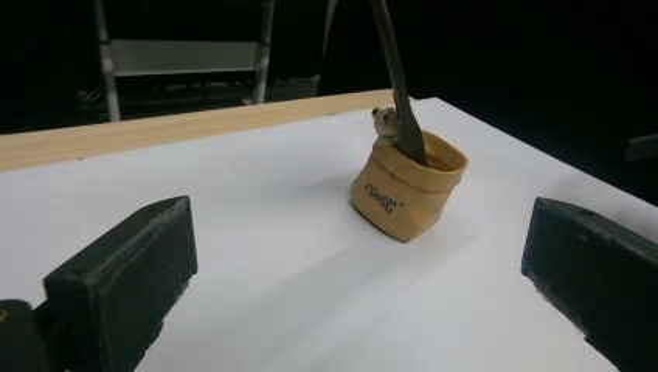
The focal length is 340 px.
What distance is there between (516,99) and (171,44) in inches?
56.30

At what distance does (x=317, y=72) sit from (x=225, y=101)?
862 millimetres

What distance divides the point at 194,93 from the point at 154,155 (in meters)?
1.802

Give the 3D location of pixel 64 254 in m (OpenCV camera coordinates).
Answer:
(-0.172, 0.045, 0.217)

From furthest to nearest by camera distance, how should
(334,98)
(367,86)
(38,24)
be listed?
1. (367,86)
2. (38,24)
3. (334,98)

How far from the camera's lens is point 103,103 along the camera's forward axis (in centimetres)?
162.7

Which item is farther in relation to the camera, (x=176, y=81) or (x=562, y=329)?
(x=176, y=81)

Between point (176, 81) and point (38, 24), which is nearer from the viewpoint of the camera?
point (38, 24)

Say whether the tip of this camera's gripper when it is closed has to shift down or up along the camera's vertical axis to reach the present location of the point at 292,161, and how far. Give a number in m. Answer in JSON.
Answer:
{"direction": "up", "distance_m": 0.034}

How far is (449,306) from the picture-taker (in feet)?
0.832

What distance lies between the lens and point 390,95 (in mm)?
677

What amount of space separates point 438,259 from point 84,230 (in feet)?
0.902

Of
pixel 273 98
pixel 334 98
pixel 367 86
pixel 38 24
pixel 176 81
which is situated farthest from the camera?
pixel 273 98

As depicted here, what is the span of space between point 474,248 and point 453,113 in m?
0.360

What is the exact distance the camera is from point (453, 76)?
4.547 feet

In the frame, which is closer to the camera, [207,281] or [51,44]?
[207,281]

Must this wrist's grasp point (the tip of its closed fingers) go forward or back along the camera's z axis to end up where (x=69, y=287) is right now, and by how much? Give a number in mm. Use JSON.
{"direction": "back", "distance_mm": 62}

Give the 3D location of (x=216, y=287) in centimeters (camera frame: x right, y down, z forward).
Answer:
(-7.5, 6.7, 22.3)

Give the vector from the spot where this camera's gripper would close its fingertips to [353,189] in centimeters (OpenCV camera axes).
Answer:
(1.3, -0.4, 20.2)

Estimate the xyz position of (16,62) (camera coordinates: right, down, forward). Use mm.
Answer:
(-996, -394, 1067)

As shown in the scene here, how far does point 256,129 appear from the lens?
1.329 feet

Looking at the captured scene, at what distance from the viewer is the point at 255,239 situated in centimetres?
26.3

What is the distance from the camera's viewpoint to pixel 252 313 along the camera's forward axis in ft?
0.701

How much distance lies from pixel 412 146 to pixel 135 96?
190.5 cm

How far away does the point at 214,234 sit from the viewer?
0.258 meters

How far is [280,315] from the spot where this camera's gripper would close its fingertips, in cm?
13.5

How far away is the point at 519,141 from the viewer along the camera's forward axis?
56.5 cm
